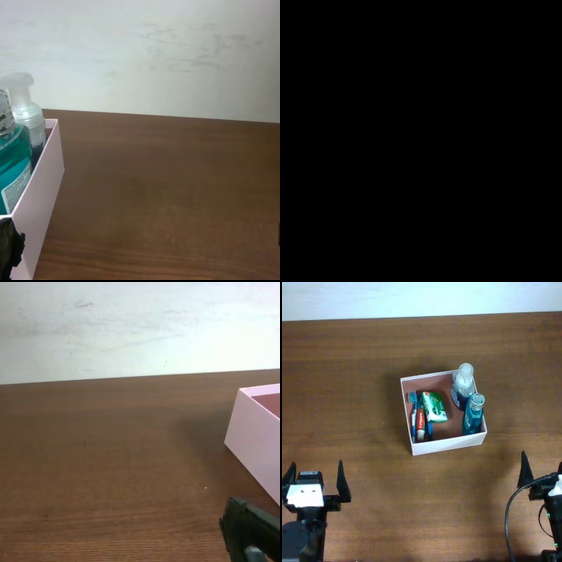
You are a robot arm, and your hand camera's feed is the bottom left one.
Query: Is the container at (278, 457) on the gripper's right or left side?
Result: right
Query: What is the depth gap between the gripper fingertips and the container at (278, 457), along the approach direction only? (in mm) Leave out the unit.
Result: 164
